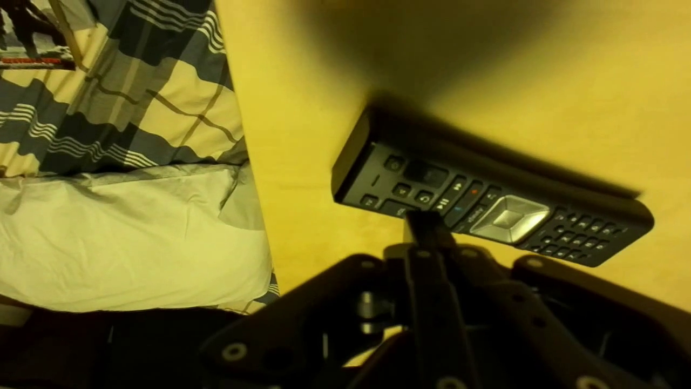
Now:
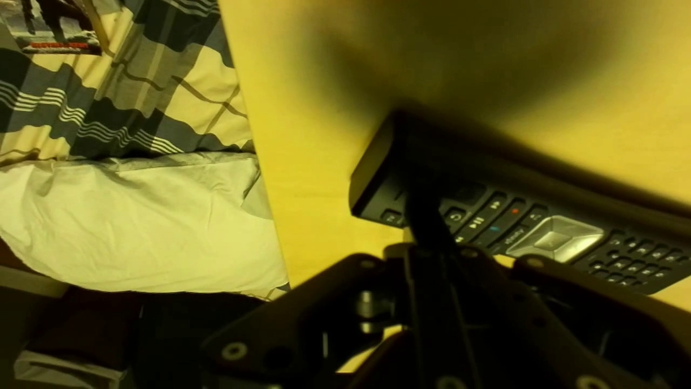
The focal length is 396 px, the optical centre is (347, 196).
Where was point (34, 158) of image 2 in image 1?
[2, 175]
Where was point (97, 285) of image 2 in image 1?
[67, 306]
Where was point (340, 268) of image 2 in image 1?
on the gripper
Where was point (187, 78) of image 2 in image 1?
[161, 91]
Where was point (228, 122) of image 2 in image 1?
[203, 134]
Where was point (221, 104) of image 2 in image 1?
[196, 116]
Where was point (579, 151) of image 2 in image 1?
[525, 140]
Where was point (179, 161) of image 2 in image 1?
[154, 174]
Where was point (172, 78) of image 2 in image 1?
[147, 91]
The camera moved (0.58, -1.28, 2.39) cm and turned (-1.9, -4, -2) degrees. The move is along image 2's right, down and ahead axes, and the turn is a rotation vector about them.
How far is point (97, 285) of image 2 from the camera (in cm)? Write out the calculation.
Match in image 1: (67, 306)
Lens distortion: small
With the camera's turn undone = (67, 306) rotated by (1.9, 4, 2) degrees = (105, 279)
Shift in x = 105 - 97 = 8 px, too small to triangulate
Depth ≈ 94.5 cm
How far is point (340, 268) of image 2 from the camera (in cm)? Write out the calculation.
Match in image 1: it moves with the camera, so can't triangulate
Depth ≈ 11.9 cm
